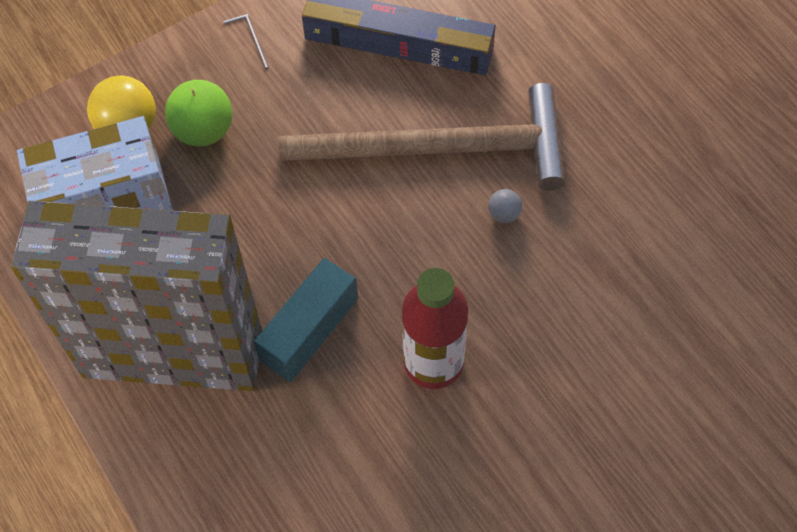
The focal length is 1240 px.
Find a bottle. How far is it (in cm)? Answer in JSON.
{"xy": [434, 330], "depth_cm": 102.2}
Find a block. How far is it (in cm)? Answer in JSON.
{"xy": [306, 319], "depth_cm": 111.1}
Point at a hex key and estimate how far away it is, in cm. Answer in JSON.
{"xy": [253, 35], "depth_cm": 131.0}
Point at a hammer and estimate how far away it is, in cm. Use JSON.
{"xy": [448, 140], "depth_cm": 122.1}
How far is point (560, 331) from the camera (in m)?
1.152
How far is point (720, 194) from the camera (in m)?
1.216
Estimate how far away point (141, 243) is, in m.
0.945
